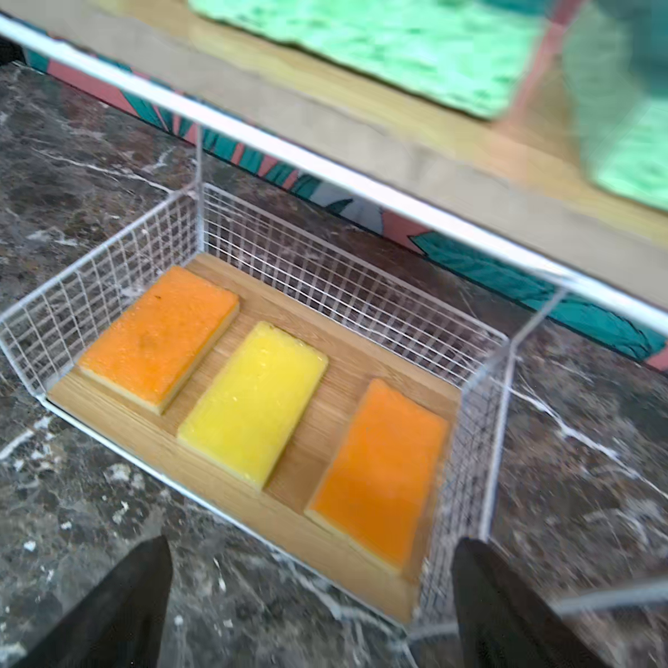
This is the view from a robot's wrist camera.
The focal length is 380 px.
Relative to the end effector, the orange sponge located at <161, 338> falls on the left.
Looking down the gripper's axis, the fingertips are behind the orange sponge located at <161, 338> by two hundred nine millimetres.
